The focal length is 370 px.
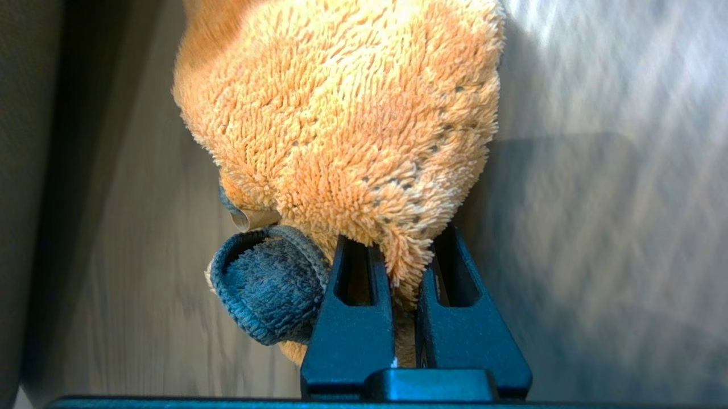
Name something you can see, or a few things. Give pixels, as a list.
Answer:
- cloth (342,113)

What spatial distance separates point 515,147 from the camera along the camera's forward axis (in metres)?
0.134

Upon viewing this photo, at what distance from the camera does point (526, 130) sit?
13.2 cm

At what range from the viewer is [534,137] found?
13.1cm
